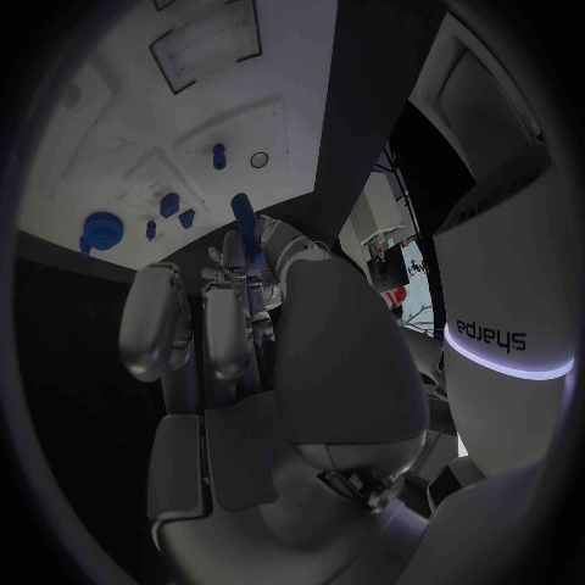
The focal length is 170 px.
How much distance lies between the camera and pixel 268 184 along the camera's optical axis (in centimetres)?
22.2

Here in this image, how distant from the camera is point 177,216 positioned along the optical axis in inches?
7.85

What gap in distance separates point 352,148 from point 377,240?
167.2 centimetres

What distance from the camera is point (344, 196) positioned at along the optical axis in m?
0.333

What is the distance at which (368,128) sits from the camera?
17.2 cm

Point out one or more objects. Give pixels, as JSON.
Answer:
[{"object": "blue peg", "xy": [244, 222]}]

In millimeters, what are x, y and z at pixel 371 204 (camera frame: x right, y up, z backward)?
(824, 702, -1428)

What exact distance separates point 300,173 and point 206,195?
0.141 meters

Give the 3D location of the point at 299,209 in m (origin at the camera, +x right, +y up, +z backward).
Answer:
(0.022, 0.138, -0.324)

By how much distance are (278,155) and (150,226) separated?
0.618 ft

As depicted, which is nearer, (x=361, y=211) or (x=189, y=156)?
(x=189, y=156)

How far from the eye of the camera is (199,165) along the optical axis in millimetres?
146

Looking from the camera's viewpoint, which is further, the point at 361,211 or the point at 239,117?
the point at 361,211

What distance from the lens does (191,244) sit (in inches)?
11.47

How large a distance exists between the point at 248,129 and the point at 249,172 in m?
0.056

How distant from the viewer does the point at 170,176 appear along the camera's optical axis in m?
0.139

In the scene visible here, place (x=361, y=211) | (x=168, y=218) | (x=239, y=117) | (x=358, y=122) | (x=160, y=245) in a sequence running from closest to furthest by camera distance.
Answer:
(x=239, y=117), (x=358, y=122), (x=168, y=218), (x=160, y=245), (x=361, y=211)

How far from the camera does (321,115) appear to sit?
0.472 ft
